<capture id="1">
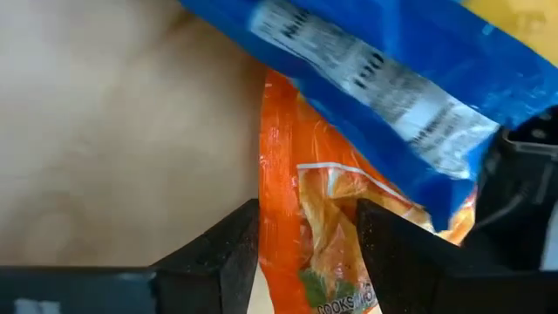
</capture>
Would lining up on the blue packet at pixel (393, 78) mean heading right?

yes

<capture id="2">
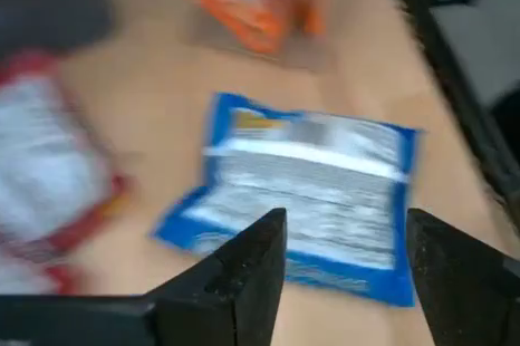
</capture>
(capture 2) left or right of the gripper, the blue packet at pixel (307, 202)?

Going by the photo, left.

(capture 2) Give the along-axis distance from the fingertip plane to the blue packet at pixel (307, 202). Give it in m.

Looks like 0.096 m.

